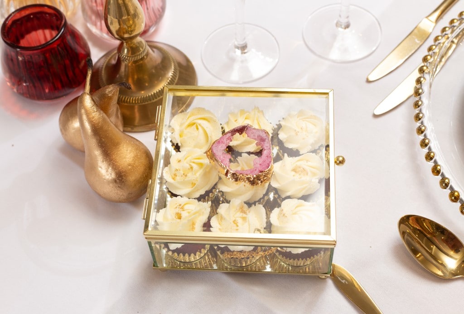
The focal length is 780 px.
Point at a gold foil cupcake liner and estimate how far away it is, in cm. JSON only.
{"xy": [301, 263], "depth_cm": 62.4}
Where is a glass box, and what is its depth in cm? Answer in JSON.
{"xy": [243, 202], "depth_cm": 61.3}
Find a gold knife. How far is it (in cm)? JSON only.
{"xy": [353, 290], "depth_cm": 63.5}
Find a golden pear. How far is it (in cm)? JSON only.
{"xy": [111, 153], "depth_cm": 64.3}
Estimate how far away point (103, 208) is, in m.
0.69
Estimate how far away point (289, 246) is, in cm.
59.8
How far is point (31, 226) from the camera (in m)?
0.69
